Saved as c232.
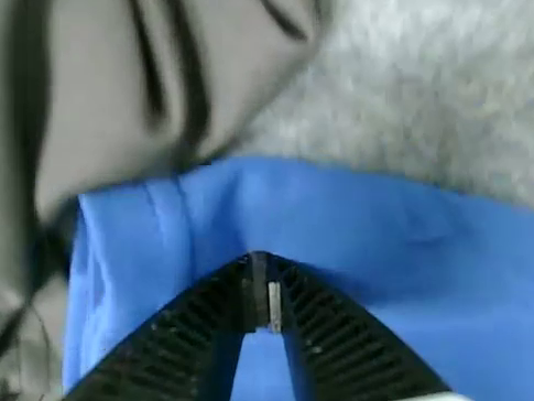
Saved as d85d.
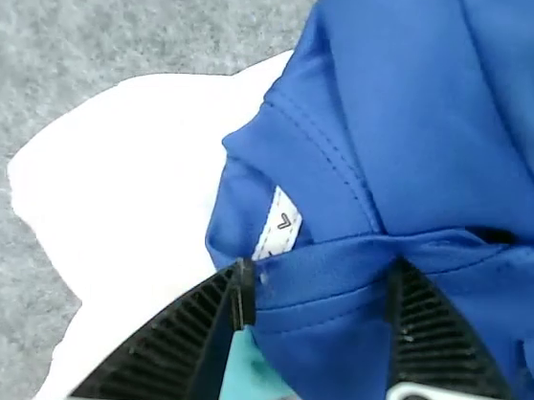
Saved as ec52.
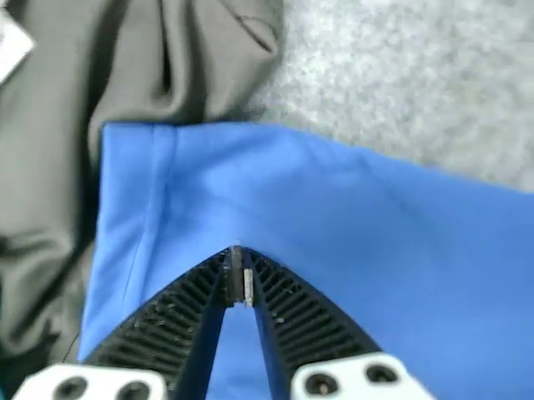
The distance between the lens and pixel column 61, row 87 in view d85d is 16.5cm.
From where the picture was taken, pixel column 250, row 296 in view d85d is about 12.2cm away.
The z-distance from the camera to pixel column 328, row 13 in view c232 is 9.3cm.
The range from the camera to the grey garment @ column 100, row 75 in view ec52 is 10.3cm.
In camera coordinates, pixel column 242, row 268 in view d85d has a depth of 12.6cm.
